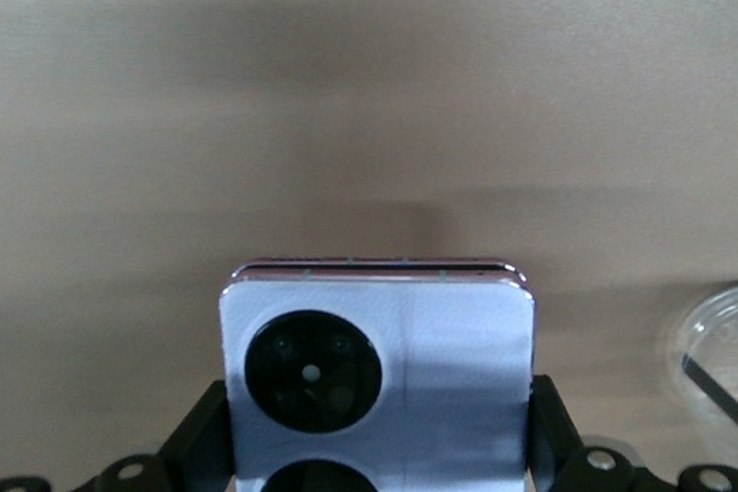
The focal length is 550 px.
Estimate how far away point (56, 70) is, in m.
0.18
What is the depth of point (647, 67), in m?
0.17
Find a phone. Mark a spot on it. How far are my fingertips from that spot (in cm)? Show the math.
Where the fingertips would meet: pixel (382, 393), depth ≈ 16.4 cm
Phone: pixel (378, 374), depth ≈ 12.8 cm
Forward = object depth − fingertip depth = 12.8 − 16.4 = -3.6 cm
Right of the fingertips ≈ 0.2 cm
Down from the fingertips ≈ -1.7 cm
Total distance = √(forward² + right² + down²) = √((-3.6)² + 0.2² + (-1.7)²) = 4.0 cm
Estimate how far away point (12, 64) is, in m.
0.18
